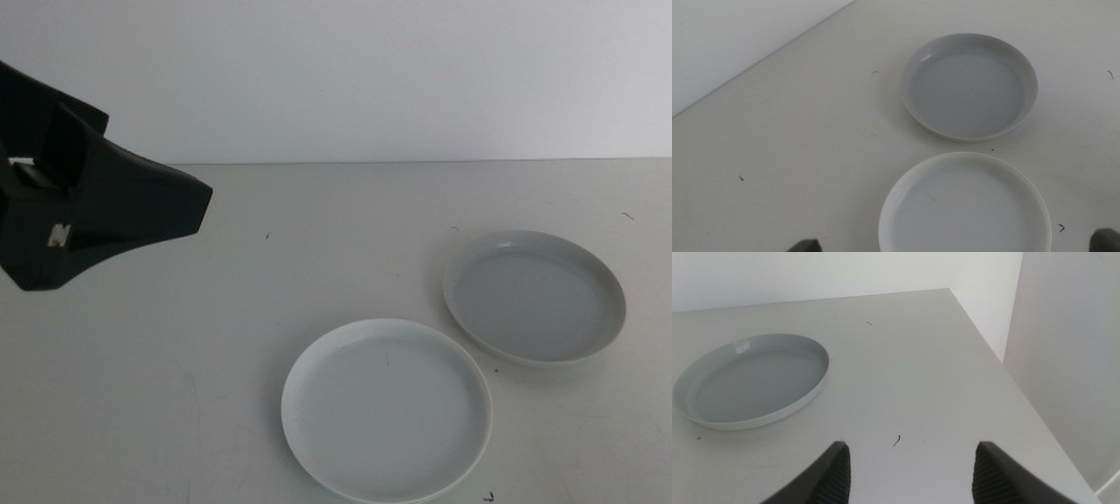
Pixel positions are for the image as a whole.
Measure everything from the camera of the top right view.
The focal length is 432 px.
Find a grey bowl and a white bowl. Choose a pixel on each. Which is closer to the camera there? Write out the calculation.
Grey bowl: pixel (970, 85), depth ≈ 63.7 cm
White bowl: pixel (965, 230), depth ≈ 49.1 cm
Comparison: 49.1 < 63.7
Closer to the camera: white bowl
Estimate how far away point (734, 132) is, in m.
0.580
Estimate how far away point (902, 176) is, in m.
0.506
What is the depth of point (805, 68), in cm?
65.2
